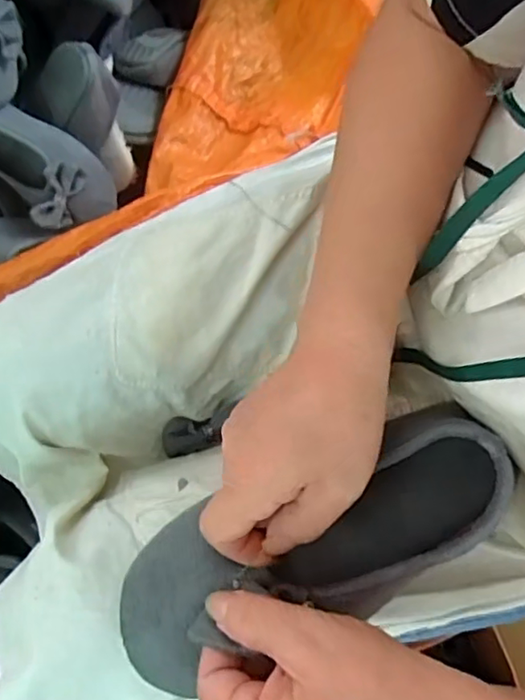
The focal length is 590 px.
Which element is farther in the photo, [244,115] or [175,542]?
[244,115]

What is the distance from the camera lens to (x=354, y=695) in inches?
9.72

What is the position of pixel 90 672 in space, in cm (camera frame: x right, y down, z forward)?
(-9.8, 18.2, 32.7)

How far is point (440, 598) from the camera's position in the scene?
368mm

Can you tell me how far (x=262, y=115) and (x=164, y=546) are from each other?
20.52 inches

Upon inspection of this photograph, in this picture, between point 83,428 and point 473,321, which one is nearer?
point 473,321

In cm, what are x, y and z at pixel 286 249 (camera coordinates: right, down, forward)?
(1.5, -6.8, 40.1)

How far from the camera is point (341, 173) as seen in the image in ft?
1.113

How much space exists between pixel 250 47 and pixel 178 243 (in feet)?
1.497

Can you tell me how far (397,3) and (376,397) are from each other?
8.39 inches

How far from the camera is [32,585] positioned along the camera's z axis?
0.341m

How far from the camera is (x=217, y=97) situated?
703mm

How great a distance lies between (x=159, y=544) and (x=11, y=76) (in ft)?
1.600

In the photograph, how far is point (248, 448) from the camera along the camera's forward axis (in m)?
0.295

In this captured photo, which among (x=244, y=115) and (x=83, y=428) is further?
(x=244, y=115)

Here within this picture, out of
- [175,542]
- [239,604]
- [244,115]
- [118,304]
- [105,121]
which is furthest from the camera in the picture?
[244,115]

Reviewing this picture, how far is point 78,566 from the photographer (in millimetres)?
335

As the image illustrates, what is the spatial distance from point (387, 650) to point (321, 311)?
6.19 inches

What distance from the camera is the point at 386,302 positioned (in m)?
0.310

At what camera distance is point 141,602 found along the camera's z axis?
308 millimetres

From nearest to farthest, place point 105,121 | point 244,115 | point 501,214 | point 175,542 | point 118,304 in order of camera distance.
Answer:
point 501,214
point 175,542
point 118,304
point 105,121
point 244,115

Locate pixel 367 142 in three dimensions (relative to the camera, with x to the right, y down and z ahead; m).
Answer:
(0.057, -0.115, 0.332)

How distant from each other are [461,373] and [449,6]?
17.8 cm
